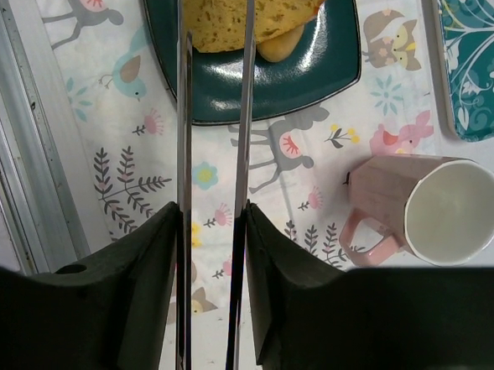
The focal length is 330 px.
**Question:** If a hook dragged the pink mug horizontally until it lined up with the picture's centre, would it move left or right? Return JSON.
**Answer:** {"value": "left"}

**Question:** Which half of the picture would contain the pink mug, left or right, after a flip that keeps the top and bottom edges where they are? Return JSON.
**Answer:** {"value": "left"}

